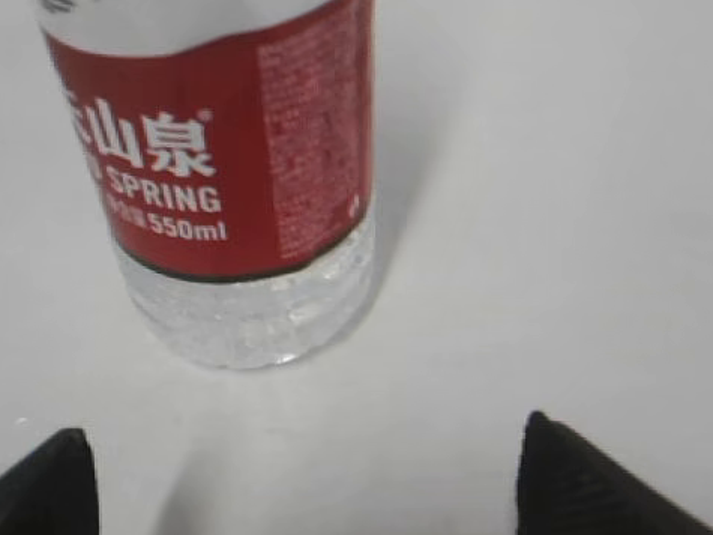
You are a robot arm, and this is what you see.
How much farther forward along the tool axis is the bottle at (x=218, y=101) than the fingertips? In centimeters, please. 2.7 centimeters along the approach axis.
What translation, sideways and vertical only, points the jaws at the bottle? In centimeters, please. About 1.4 centimeters left and 5.5 centimeters up.
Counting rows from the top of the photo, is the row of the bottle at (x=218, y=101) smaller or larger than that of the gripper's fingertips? The row number is smaller for the bottle at (x=218, y=101).
